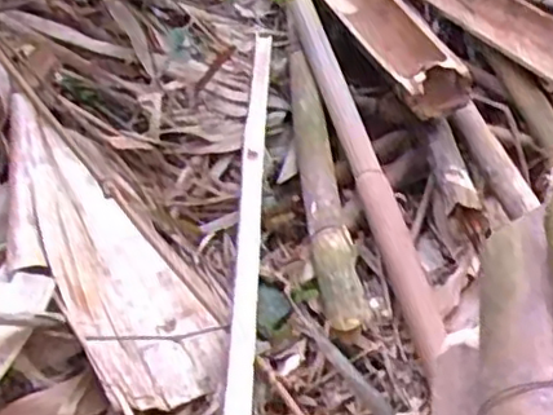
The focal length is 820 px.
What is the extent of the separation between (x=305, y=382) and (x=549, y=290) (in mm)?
327

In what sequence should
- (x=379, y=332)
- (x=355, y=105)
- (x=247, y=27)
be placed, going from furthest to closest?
(x=247, y=27) > (x=355, y=105) > (x=379, y=332)

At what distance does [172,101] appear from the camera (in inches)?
42.44

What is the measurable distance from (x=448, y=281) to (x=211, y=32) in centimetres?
54.8

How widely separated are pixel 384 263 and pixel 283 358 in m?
0.182

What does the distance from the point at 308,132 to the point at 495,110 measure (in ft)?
0.871

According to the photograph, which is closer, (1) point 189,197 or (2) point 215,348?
(2) point 215,348

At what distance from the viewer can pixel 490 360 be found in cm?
53.3

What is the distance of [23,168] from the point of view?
34.05 inches

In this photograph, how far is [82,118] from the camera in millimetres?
980

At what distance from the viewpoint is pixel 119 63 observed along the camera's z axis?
3.584ft

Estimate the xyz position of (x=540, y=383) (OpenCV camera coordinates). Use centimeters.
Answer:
(16.7, 11.1, 50.2)

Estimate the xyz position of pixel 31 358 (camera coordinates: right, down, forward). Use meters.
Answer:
(-0.233, 0.144, 0.793)

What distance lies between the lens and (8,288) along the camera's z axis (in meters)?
0.772

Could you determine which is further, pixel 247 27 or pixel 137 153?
pixel 247 27

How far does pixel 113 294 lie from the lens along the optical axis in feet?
2.716

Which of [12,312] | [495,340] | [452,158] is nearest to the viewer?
[495,340]

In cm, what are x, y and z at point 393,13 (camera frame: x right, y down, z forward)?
(17.0, -28.2, 118.4)

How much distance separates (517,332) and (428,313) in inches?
12.99

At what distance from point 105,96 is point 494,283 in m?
0.627

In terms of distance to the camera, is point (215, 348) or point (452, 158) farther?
point (452, 158)

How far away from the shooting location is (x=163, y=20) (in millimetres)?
1179

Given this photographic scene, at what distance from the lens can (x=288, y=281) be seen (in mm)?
870
